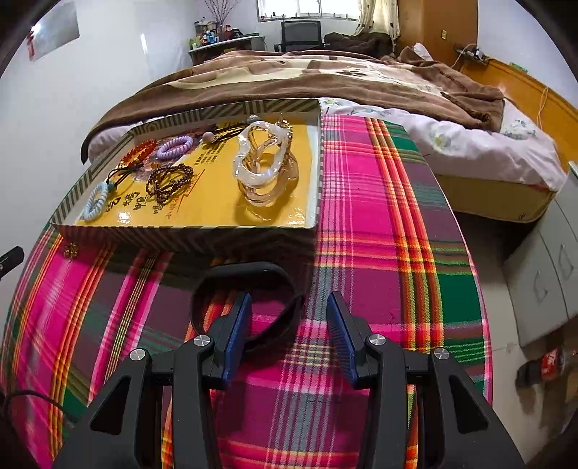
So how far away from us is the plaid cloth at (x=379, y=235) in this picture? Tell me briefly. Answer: It's about 154 millimeters away.
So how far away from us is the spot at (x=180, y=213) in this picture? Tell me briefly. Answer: It's about 178 millimeters away.
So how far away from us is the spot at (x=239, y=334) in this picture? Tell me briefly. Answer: It's about 89 millimeters away.
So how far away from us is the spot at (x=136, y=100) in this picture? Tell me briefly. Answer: It's about 558 millimeters away.
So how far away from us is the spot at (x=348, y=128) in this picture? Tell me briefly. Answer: It's about 258 millimeters away.
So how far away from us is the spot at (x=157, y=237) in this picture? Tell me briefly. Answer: It's about 136 millimeters away.
